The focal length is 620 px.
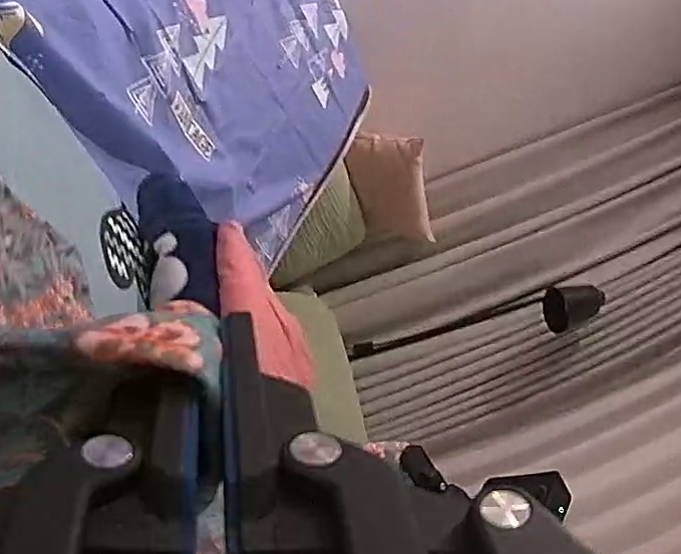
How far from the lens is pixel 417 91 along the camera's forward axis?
5.769 feet

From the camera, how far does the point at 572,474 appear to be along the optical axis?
154.4 centimetres

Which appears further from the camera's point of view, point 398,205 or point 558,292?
point 398,205

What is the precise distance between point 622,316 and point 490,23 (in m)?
0.91

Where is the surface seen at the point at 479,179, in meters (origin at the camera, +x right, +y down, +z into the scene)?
(0.478, -0.314, 2.039)

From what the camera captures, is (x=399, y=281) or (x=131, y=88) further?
(x=399, y=281)

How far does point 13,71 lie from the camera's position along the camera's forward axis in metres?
0.48

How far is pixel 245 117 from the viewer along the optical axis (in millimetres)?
1203

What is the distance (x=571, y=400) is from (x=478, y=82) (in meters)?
0.97

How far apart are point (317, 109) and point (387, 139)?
0.952ft

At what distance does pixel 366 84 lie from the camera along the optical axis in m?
1.63

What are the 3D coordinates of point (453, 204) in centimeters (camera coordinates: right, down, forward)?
(37.9, -23.0, 201.8)

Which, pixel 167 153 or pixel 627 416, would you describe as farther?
pixel 627 416

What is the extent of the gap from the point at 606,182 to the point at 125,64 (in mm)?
1626

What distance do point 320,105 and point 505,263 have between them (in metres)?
0.79

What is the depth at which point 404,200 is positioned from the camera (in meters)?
1.77

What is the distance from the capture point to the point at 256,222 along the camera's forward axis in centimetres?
132.8

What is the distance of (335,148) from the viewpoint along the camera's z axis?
1558 mm

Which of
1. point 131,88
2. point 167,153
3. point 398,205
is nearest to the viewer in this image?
point 131,88

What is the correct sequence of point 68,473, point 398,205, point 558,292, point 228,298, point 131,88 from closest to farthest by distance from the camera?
point 68,473 → point 228,298 → point 131,88 → point 558,292 → point 398,205

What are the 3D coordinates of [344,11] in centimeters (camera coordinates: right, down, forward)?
(2.7, -66.5, 146.7)

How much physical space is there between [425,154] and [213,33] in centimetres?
108.0

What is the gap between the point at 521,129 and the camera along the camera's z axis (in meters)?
2.01
